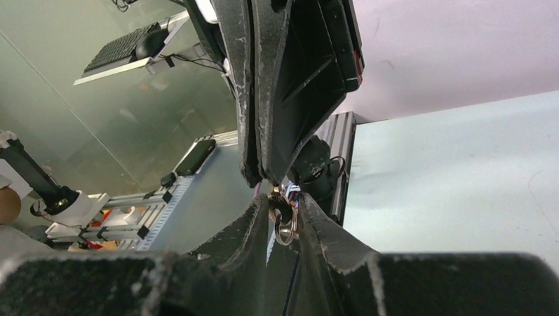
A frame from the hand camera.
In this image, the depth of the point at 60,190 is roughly 92.1 cm.
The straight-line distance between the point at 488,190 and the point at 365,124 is 34.2 cm.
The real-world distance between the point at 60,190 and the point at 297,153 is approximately 103.2 cm.
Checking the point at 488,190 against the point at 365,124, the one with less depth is the point at 488,190.
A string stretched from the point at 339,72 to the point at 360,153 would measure 56.0 cm.
